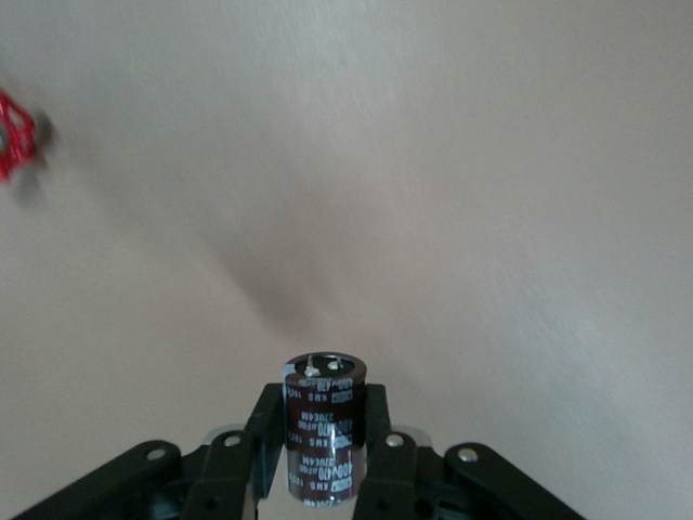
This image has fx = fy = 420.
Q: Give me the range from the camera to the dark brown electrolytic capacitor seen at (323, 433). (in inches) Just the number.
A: 5.5
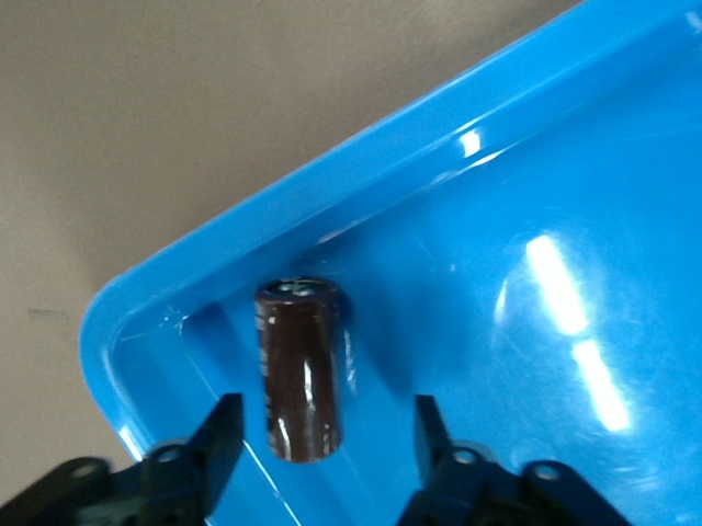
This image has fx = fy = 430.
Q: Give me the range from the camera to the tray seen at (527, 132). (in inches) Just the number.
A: 5.4
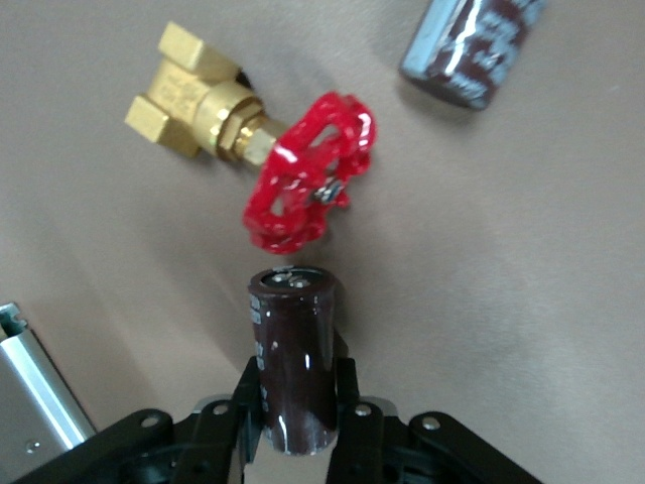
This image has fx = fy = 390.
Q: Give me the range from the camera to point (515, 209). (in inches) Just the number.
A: 5.5
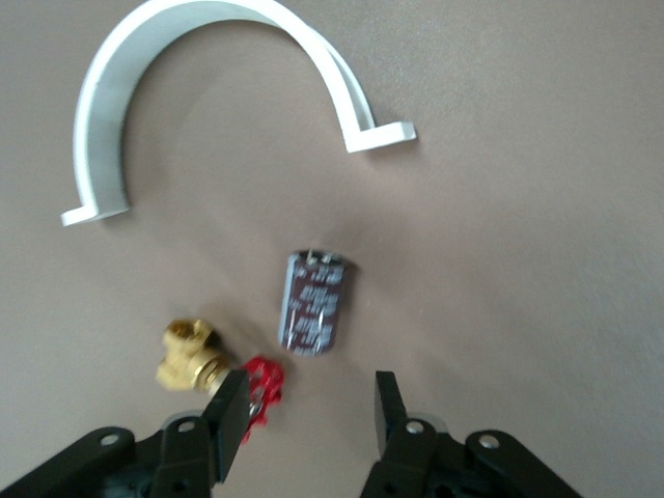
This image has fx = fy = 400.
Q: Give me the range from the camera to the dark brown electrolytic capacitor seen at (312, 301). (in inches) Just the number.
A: 7.5
